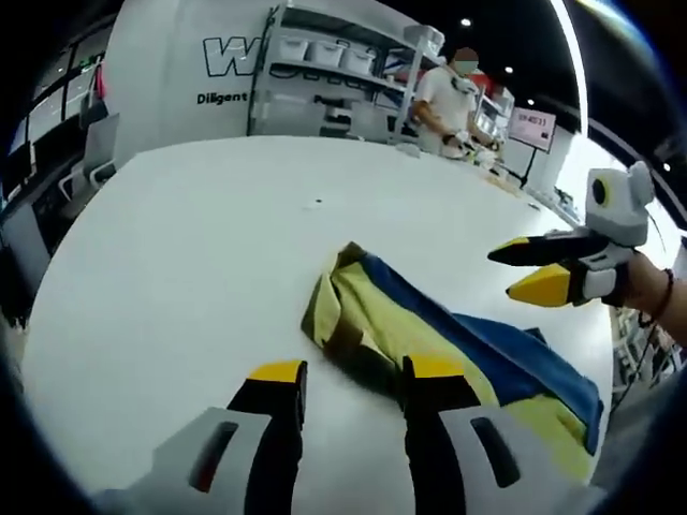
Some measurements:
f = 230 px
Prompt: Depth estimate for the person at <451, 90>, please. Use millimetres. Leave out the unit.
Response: 1058

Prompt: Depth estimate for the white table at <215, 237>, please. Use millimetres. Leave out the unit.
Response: 233

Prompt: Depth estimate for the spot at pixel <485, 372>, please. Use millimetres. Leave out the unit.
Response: 136

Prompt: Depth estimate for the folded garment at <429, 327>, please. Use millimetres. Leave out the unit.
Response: 174

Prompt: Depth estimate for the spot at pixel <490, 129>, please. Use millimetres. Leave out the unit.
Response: 3087

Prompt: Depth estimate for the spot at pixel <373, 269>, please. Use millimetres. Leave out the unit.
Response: 219

